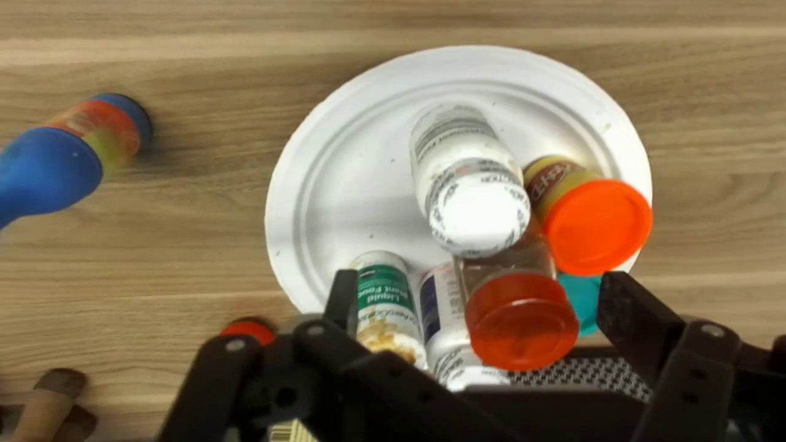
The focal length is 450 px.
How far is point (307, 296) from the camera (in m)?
0.280
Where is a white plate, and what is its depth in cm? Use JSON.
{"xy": [342, 212], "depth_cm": 26.8}
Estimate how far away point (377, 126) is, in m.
0.235
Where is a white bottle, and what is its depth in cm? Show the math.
Location: (473, 201)
Opposite edges: (416, 192), (518, 166)
Span in the image = √((518 - 416)² + (192 - 166)²) = 105 px
Physical span ≈ 4.3 cm
Distance = focal length · physical span / span in the image = 450 · 4.3 / 105 = 18.4 cm
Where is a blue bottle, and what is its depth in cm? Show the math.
Location: (58, 160)
Opposite edges: (47, 122), (86, 196)
Span in the image = √((86 - 47)² + (196 - 122)²) = 84 px
Physical span ≈ 3.4 cm
Distance = focal length · physical span / span in the image = 450 · 3.4 / 84 = 18.2 cm
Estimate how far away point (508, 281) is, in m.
0.178
